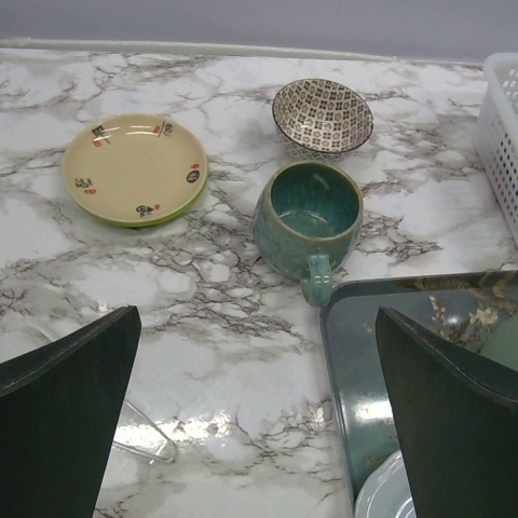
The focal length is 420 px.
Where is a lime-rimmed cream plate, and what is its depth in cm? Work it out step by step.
Pixel: (134, 167)
Endpoints: (63, 170), (207, 170)
Span in pixels = 207 - 63 = 144 px
True span ≈ 15.1 cm
Depth = focal length × true span / span in pixels = 420 × 15.1 / 144 = 44.0 cm
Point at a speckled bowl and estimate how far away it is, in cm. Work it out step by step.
Pixel: (323, 119)
Endpoints: (283, 135), (361, 98)
Span in pixels = √((361 - 283)² + (135 - 98)²) = 86 px
True span ≈ 10.1 cm
Depth = focal length × true span / span in pixels = 420 × 10.1 / 86 = 49.3 cm
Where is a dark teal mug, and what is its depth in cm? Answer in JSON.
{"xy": [309, 210], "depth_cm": 46.4}
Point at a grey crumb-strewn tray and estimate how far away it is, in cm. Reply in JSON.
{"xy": [462, 308], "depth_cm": 44.5}
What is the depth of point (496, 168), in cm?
51.2
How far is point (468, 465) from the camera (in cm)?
8.1
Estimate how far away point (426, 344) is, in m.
0.11
